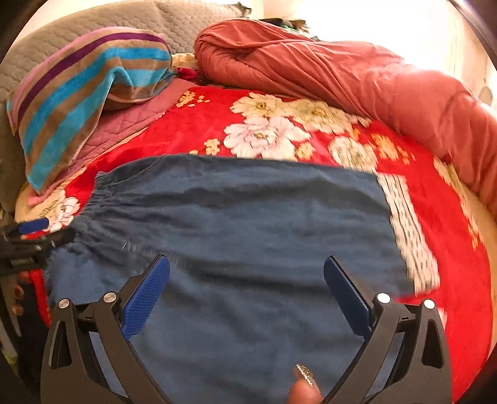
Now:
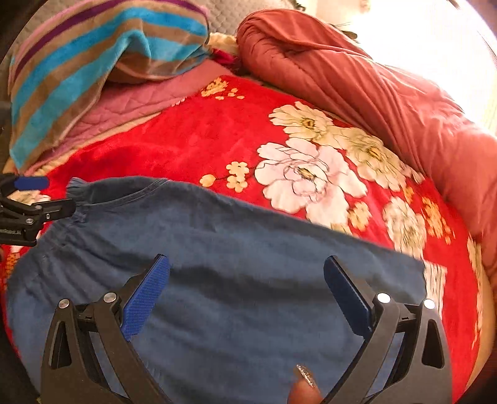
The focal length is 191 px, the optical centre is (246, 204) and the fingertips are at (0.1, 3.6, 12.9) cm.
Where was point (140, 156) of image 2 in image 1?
[143, 152]
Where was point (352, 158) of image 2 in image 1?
[298, 119]
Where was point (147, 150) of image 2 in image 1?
[147, 148]
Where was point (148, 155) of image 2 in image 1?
[148, 150]
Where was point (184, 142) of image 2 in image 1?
[171, 137]
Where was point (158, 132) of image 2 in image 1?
[152, 136]
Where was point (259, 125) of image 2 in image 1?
[224, 115]
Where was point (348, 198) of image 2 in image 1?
[294, 142]
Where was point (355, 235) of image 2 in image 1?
[300, 161]
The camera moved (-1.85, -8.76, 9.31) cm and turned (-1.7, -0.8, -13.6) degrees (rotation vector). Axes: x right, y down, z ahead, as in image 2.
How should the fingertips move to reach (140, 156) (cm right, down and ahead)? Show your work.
Match in image 1: (143, 152)
Lens distortion: too large to triangulate
Depth ≈ 21.6 cm
Right of the camera ≈ -13.9 cm
Down from the camera ≈ -6.3 cm
Offset = (right, down, depth) - fingertips = (-13.9, -6.3, 21.6) - (0.1, 3.6, 12.9) = (-14.0, -9.9, 8.7) cm
Would closing now pinch that exact spot? no
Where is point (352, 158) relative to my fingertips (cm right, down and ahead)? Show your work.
Match in image 1: (298, 119)
Lens distortion: too large to triangulate
Depth ≈ 28.4 cm
Right of the camera ≈ 18.1 cm
Down from the camera ≈ -8.0 cm
Offset = (right, down, depth) - fingertips = (18.1, -8.0, 28.4) - (0.1, 3.6, 12.9) = (18.0, -11.6, 15.5) cm
Would closing now pinch that exact spot? no
